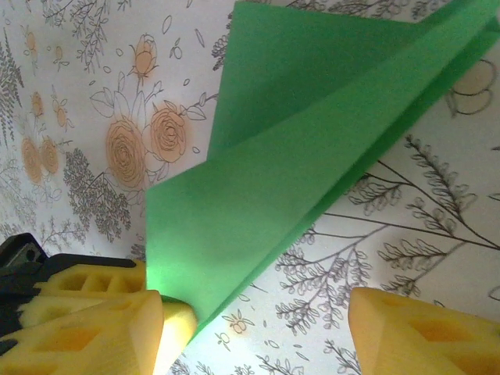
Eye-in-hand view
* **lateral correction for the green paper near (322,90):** Right
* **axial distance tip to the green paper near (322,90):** 0.032 m
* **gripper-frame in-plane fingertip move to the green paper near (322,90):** Right by 0.022 m, then up by 0.059 m
